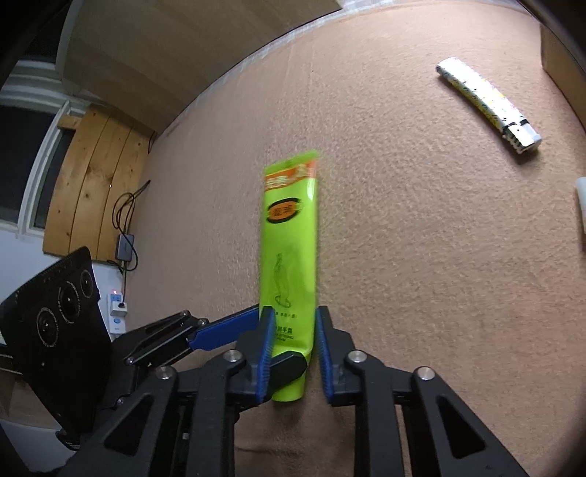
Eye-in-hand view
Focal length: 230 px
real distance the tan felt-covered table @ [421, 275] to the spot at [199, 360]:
8.7in
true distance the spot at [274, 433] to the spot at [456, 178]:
8.3in
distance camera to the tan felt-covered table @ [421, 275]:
3.9in
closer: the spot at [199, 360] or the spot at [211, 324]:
the spot at [211, 324]
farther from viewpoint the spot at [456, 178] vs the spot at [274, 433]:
the spot at [274, 433]
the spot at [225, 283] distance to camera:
7.5in
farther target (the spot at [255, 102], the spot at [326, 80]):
the spot at [255, 102]
